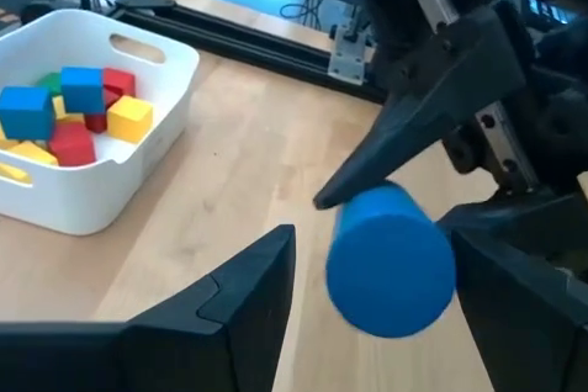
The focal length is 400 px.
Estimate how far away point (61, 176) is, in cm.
25.7
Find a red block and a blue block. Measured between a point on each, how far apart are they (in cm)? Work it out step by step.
Red block: at (70, 144), depth ≈ 32.4 cm
Blue block: at (25, 104), depth ≈ 29.8 cm
Difference in the image plane ≈ 3.3 cm
Depth difference = 32.4 - 29.8 = 2.6 cm
Distance = √(difference in the image plane² + depth difference²) = √(3.3² + 2.6²) = 4.2 cm
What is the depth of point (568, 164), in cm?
15.2
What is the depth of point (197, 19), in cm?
57.1
